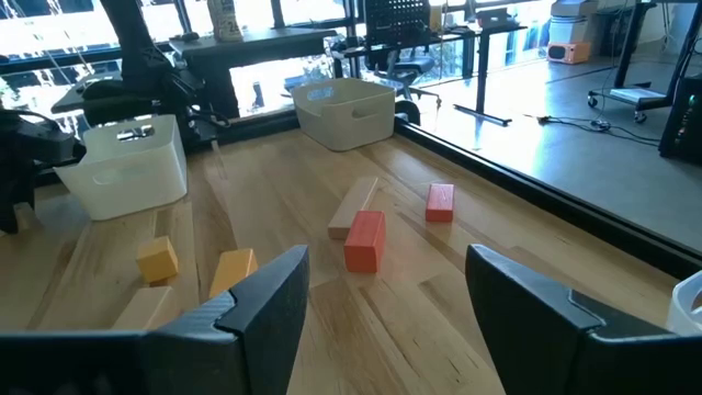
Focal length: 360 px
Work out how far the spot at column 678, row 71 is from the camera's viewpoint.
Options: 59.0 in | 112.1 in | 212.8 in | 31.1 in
112.1 in
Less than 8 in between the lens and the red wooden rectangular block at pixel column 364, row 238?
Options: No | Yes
No
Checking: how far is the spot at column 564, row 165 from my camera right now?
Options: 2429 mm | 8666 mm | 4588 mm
2429 mm
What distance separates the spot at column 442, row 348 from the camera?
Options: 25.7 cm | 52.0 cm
25.7 cm
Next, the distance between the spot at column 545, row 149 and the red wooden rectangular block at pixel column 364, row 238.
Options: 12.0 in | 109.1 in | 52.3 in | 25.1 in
109.1 in
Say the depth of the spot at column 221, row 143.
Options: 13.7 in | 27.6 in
27.6 in
